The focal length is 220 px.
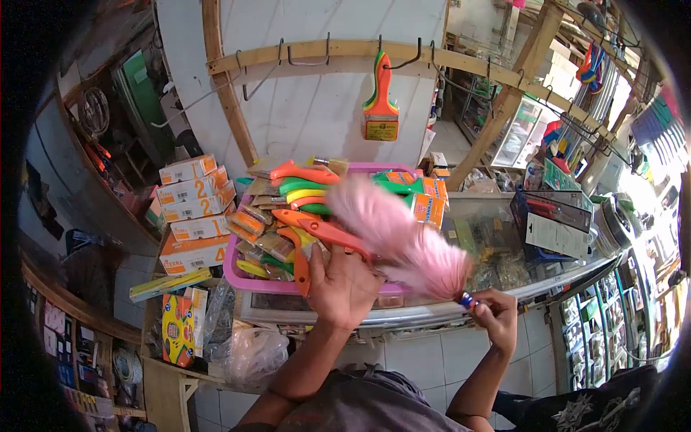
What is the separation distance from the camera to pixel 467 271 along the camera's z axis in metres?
0.31

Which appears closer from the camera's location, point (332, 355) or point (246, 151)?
point (332, 355)

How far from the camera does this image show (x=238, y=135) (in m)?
0.51

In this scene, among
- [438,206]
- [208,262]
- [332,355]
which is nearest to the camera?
[332,355]

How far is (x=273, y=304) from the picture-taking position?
46.9 cm

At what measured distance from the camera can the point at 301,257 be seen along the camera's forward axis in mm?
364

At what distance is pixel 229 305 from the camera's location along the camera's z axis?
51.0 centimetres

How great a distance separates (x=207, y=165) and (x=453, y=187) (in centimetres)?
80.3

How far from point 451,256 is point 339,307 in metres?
0.17

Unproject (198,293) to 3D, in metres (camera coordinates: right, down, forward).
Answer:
(-0.458, 0.210, 0.493)

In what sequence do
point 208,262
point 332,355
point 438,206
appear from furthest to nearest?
point 208,262
point 438,206
point 332,355

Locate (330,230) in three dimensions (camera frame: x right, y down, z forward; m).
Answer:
(-0.038, 0.014, 0.305)

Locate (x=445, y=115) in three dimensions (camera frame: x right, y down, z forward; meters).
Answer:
(1.321, -1.573, 2.864)

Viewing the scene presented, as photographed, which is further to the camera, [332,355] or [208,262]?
[208,262]

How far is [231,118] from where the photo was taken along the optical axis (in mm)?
468

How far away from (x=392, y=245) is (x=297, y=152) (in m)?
0.46

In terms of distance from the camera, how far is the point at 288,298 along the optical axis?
0.48m

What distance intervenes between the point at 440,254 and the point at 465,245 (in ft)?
1.72

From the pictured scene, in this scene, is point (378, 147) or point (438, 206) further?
point (378, 147)

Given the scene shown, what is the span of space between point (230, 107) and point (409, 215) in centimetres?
50.5

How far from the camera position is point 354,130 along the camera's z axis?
55.9cm

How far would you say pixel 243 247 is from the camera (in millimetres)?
383

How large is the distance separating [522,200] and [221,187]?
36.04 inches
